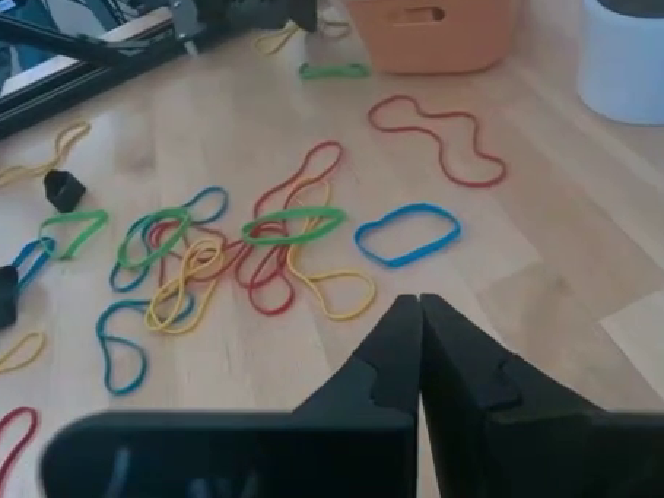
Pixel 326,184 lies at roughly 36.8 cm from the camera.
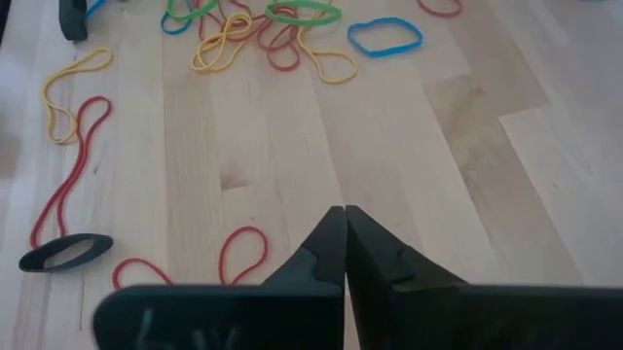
Pixel 236,160 lies at roughly 26.7 cm from the camera.
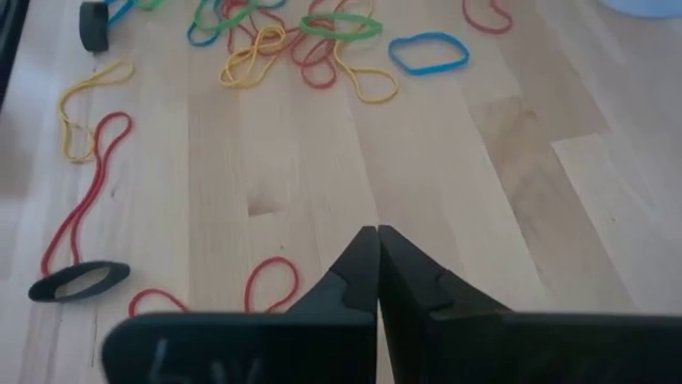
Pixel 123,214 lies at roughly 27.1 cm from the camera.
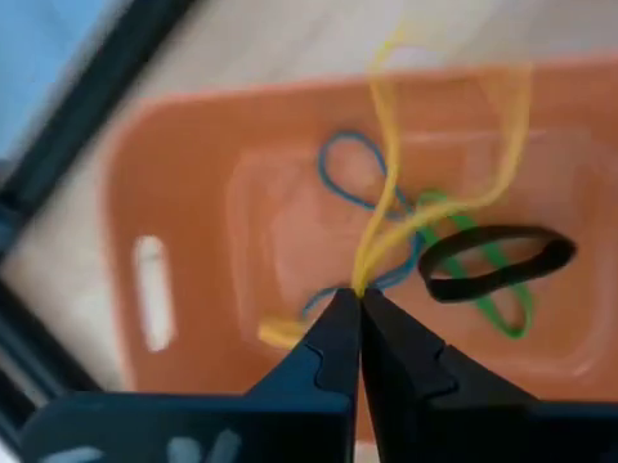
Pixel 222,45 lies at roughly 20.1 cm from the camera.
